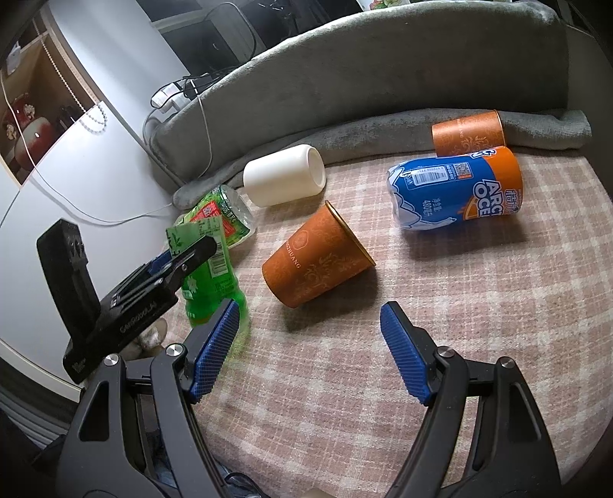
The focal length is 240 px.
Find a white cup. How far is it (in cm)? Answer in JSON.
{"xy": [292, 173], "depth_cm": 28.2}
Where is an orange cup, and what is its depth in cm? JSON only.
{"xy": [324, 253], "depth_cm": 18.2}
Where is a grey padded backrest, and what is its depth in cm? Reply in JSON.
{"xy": [424, 54], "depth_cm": 19.7}
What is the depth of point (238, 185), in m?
0.431
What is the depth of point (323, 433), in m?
0.140
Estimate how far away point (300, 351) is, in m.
0.196
